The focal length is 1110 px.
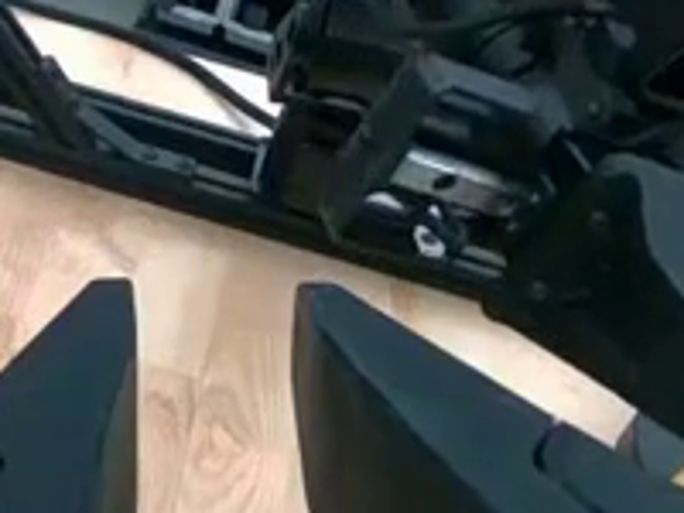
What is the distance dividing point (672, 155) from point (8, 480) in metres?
0.278

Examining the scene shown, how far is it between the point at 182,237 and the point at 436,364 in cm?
52.6

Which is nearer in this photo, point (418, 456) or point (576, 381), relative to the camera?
point (418, 456)

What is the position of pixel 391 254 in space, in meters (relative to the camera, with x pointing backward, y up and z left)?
(-0.637, 0.002, -0.025)

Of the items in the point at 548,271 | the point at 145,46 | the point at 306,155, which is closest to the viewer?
the point at 548,271

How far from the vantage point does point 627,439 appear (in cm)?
57.9

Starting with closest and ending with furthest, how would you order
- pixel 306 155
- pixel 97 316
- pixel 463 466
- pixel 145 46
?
pixel 463 466, pixel 97 316, pixel 306 155, pixel 145 46

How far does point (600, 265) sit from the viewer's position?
303mm

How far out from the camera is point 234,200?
2.034ft

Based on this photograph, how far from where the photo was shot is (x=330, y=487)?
0.095 meters

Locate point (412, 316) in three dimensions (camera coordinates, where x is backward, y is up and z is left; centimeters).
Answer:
(-62.0, -3.1, -3.5)

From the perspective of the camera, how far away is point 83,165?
609 mm

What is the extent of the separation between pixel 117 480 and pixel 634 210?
0.232 meters

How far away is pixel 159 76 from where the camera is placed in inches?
28.46

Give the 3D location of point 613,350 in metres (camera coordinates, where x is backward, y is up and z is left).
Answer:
(-0.299, -0.023, -0.066)

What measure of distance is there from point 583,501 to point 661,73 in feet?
0.881

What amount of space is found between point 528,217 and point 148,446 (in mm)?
240

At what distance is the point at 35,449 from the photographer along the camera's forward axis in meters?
0.068

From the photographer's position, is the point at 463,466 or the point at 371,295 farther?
the point at 371,295

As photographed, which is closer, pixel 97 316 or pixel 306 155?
pixel 97 316

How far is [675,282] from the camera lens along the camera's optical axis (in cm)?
28.7

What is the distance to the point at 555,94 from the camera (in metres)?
0.325
